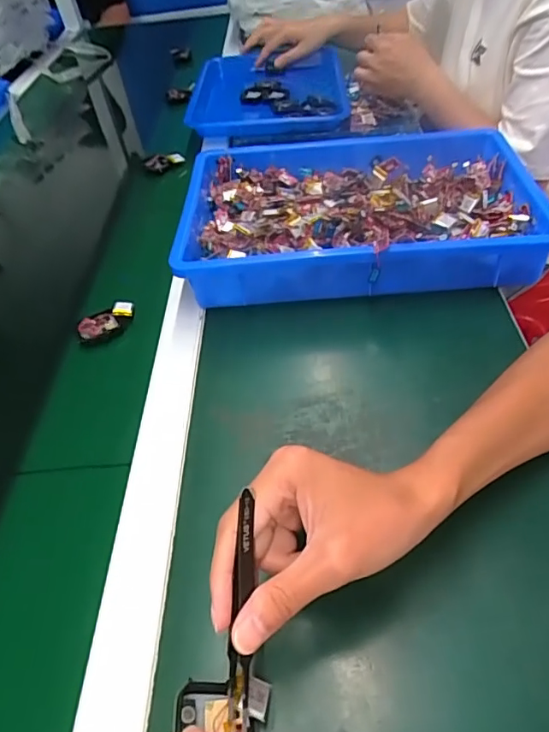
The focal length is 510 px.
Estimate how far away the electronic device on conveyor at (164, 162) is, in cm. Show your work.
Edge pixels: (145, 169), (182, 154)
True span ≈ 5.9 cm
Span in pixels = √((182 − 145)² + (169 − 154)²) = 40 px
Distance = focal length × true span ÷ span in pixels = 510 × 5.9 ÷ 40 = 75.2 cm
